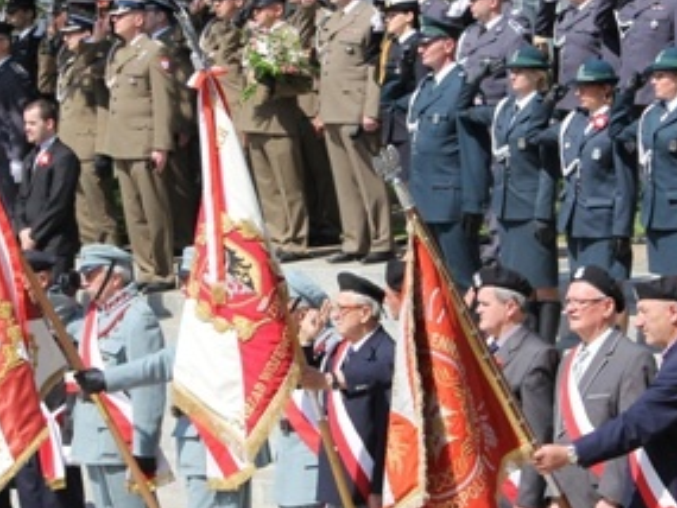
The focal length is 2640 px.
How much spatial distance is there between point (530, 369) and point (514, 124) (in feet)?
13.1

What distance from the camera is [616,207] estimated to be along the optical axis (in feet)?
46.6

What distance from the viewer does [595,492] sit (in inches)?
423

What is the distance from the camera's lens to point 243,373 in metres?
11.7

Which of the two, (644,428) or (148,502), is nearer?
(644,428)

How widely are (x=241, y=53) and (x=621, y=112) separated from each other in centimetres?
425

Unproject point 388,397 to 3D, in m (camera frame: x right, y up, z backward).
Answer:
(0.22, -0.64, -11.85)

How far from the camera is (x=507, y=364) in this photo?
11.1m

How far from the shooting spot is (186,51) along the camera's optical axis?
60.4 feet

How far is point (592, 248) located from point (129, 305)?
8.97 feet

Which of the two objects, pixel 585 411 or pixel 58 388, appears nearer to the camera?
pixel 585 411

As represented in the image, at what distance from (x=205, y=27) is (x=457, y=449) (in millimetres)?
8865

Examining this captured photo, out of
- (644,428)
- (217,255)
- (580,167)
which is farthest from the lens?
(580,167)

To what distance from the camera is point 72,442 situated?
13.6m

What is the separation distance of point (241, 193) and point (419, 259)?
166cm

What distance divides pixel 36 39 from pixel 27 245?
108 inches

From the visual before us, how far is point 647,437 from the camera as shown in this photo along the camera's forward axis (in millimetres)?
10095

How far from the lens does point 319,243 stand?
1866 centimetres

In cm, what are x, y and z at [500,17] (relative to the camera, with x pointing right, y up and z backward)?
(98, 143, -1596)

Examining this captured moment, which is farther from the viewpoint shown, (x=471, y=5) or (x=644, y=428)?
(x=471, y=5)

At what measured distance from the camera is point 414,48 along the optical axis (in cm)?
1657

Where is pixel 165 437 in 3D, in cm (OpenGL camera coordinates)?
(-107, -113, -1629)

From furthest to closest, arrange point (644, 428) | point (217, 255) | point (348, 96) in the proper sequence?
point (348, 96), point (217, 255), point (644, 428)
